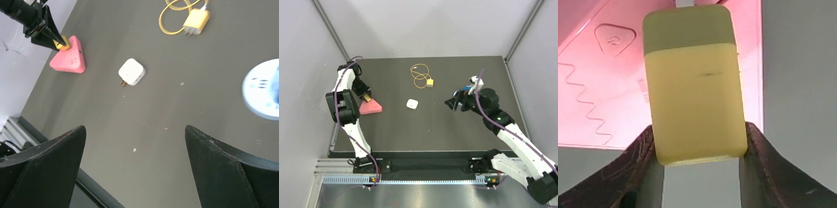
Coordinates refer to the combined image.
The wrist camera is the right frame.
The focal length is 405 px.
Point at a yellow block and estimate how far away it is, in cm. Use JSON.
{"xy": [691, 80], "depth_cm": 11.9}
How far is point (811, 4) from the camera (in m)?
0.185
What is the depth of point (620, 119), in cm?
18.2
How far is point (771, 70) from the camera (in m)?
0.219
